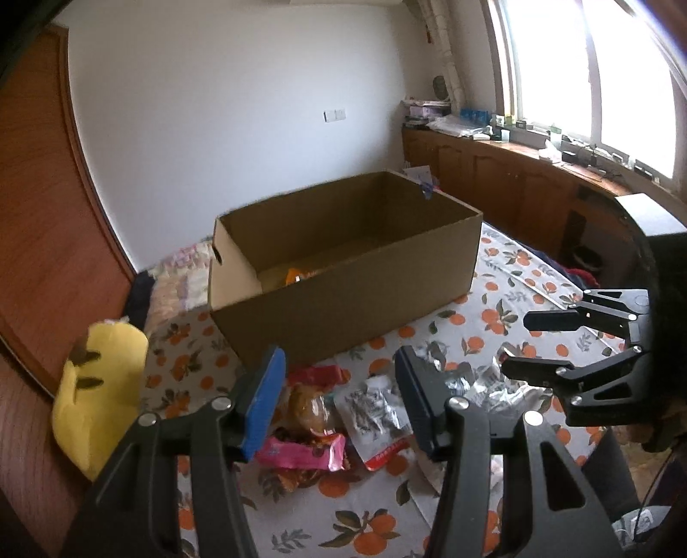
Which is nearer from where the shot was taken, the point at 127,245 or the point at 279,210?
the point at 279,210

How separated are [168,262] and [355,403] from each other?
119.1 cm

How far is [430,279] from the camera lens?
290mm

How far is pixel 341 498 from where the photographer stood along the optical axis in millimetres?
174

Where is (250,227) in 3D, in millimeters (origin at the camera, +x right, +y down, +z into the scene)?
(-148, -94, 406)

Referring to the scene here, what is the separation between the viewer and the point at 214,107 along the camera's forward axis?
137.4 centimetres

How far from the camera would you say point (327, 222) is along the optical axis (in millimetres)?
453

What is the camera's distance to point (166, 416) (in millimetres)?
245

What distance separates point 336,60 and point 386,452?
2246 mm

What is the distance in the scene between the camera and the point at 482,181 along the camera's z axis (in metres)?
1.45

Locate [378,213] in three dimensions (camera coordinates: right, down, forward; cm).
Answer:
(6.8, -13.3, 47.9)

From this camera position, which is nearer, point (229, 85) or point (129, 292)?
point (129, 292)

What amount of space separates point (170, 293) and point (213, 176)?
121.3cm

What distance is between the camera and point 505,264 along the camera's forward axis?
1.256ft

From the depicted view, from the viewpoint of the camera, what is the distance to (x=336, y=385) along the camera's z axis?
0.27m

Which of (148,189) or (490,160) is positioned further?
(148,189)

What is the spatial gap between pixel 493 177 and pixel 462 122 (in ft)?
1.85

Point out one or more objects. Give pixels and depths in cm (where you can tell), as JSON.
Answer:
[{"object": "brown round snack", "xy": [309, 407], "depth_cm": 22.1}, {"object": "yellow plush toy", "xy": [99, 394]}, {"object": "folded floral quilt", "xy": [180, 279], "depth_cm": 92.4}, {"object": "orange packet", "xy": [300, 274]}, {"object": "open cardboard box", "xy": [356, 309], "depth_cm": 26.7}, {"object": "wooden cabinet", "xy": [515, 180], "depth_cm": 119.4}]
